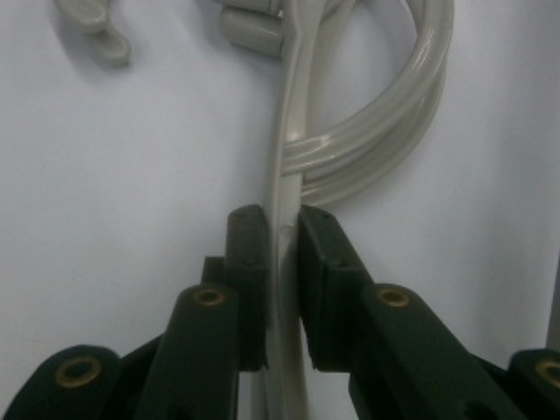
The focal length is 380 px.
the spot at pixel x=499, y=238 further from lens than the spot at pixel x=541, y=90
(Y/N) N
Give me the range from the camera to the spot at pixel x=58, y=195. 11.5 cm
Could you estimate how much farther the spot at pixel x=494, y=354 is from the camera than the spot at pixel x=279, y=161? 3.0 cm
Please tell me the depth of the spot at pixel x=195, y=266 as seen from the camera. 11.6 cm
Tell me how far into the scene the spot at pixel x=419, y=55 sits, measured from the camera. 11.1 cm
